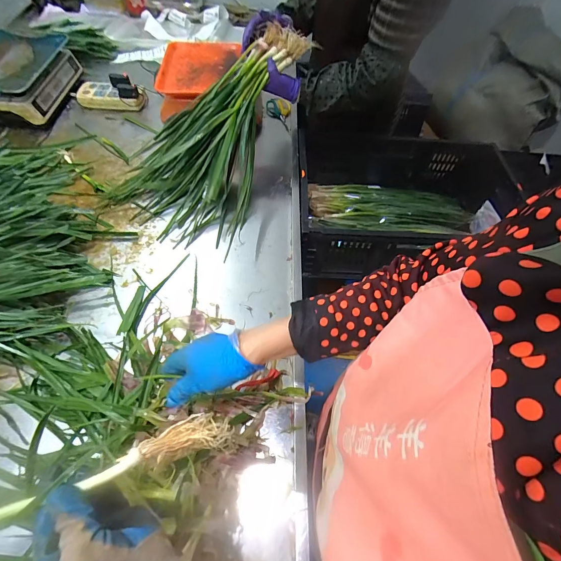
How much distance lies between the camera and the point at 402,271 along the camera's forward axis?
14.72 inches

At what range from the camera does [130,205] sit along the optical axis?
30.15 inches

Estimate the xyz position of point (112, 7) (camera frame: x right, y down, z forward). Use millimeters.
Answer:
(-669, -1089, 1260)

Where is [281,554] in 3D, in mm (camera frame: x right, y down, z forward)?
(2, 375, 440)

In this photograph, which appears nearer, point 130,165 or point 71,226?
point 71,226

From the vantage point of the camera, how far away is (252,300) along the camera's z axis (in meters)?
0.64

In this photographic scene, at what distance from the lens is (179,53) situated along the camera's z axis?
933 mm

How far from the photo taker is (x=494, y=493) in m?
0.14

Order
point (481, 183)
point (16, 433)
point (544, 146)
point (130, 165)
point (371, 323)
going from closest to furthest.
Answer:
point (371, 323)
point (16, 433)
point (130, 165)
point (481, 183)
point (544, 146)

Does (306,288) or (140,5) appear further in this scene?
(140,5)

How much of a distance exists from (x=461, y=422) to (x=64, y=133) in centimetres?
112.6

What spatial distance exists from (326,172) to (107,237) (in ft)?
2.16

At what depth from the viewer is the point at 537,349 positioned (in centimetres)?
14.9

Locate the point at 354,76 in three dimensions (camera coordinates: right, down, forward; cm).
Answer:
(17.4, -48.1, 73.4)

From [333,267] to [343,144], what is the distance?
45.1cm

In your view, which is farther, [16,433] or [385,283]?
[16,433]

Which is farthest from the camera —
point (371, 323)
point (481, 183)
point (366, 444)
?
point (481, 183)

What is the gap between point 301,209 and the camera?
71.5 cm

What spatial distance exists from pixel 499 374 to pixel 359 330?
0.747 feet

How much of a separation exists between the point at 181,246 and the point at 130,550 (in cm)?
54.4

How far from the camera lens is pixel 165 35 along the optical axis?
115.5 centimetres

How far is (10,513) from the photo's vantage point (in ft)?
0.89

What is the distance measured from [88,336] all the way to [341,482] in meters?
0.49
